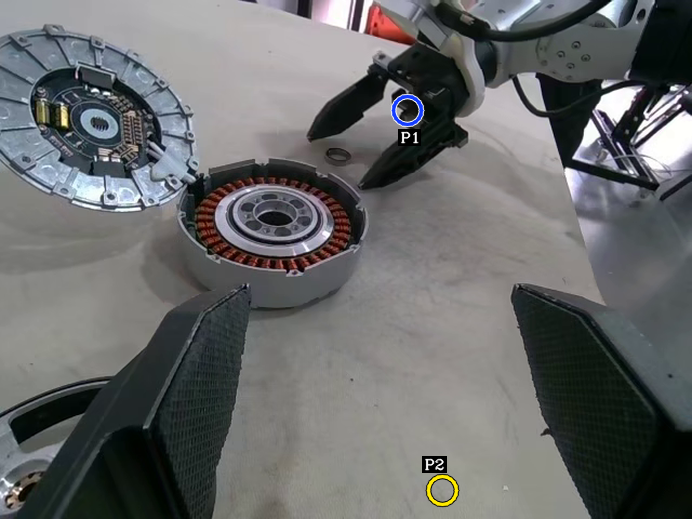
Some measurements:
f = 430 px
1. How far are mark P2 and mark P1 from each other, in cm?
approx. 24.3 centimetres
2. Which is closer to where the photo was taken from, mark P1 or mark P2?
mark P2
